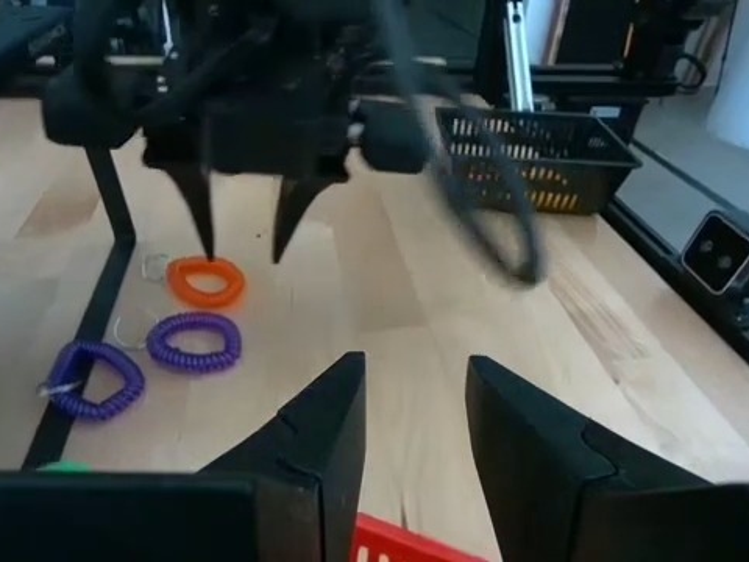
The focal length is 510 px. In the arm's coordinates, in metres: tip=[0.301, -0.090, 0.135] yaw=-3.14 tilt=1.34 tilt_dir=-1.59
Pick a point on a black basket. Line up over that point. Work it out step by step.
Black basket: pixel (587, 172)
Spot straight below the gripper: (382, 553)
Error right in the image ≈ 0.170 m
Error up in the image ≈ 0.303 m
Image right, in the arm's axes = (cos(yaw), sin(yaw)) = (cos(-3.14), sin(-3.14)) = (-1.000, -0.002)
Image up, in the arm's axes = (-sin(yaw), cos(yaw)) = (0.002, -1.000)
Move = error right × image right + error up × image up = 0.170 × (-1.000, -0.002) + 0.303 × (0.002, -1.000) = (-0.169, -0.303) m
Target = tip + move = (0.301, -0.090) + (-0.169, -0.303) = (0.132, -0.393) m
Distance to move = √((-0.169)² + (-0.303)²) = 0.347 m
Lined up to begin with (within 0.02 m)? 0.347 ≥ 0.02, so no
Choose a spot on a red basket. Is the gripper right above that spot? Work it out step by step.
Red basket: pixel (379, 533)
Spot straight below the gripper: (382, 553)
Error right in the image ≈ 0.000 m
Error up in the image ≈ 0.006 m
Image right, in the arm's axes = (cos(yaw), sin(yaw)) = (cos(-3.14), sin(-3.14)) = (-1.000, -0.002)
Image up, in the arm's axes = (-sin(yaw), cos(yaw)) = (0.002, -1.000)
Move = error right × image right + error up × image up = 0.000 × (-1.000, -0.002) + 0.006 × (0.002, -1.000) = (0.000, -0.006) m
Target = tip + move = (0.301, -0.090) + (0.000, -0.006) = (0.301, -0.096) m
Distance to move = √(0.000² + (-0.006)²) = 0.006 m
Lined up (within 0.02 m)? 0.006 < 0.02, so yes
